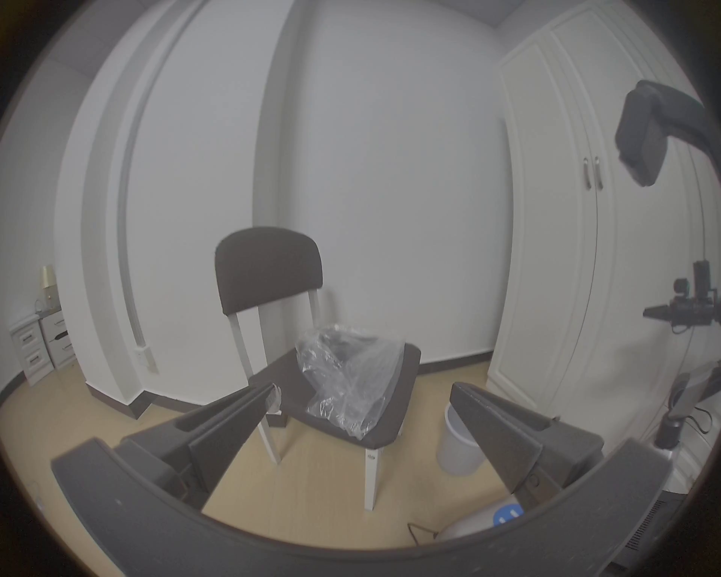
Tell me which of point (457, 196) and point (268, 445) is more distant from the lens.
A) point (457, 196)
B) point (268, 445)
A
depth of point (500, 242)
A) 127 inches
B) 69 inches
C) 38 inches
C
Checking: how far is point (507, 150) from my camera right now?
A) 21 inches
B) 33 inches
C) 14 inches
B
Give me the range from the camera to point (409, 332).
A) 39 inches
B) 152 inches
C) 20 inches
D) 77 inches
A
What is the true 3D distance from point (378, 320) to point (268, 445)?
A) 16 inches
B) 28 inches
B
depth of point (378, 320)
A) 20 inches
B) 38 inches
B
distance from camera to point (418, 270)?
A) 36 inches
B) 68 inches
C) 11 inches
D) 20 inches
A
